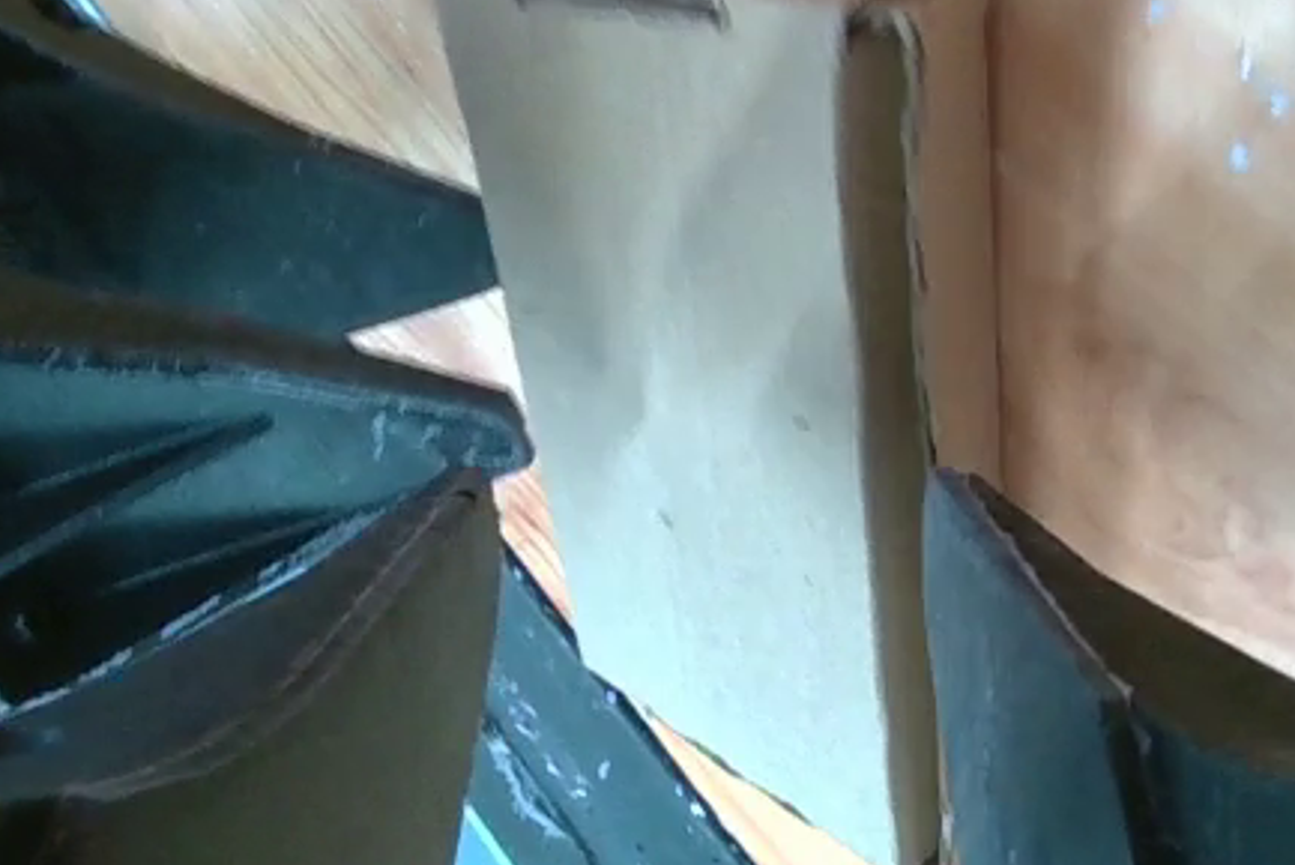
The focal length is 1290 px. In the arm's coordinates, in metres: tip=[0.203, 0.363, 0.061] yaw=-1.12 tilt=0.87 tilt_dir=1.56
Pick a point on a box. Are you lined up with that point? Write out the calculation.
Box: at (716, 70)
Going straight down, the gripper lands at: (795, 418)
Gap right in the picture ≈ -0.013 m
Gap up in the picture ≈ 0.043 m
Picture right, in the arm's axes = (cos(yaw), sin(yaw)) = (cos(-1.12), sin(-1.12)) = (0.436, -0.900)
Picture up, in the arm's axes = (-sin(yaw), cos(yaw)) = (0.900, 0.436)
Move = gap right × picture right + gap up × picture up = -0.013 × (0.436, -0.900) + 0.043 × (0.900, 0.436) = (0.033, 0.030) m
Goal = tip + move = (0.203, 0.363) + (0.033, 0.030) = (0.236, 0.393) m
Length of the move = √(0.033² + 0.030²) = 0.045 m
Lined up (within 0.02 m)? 0.045 ≥ 0.02, so no
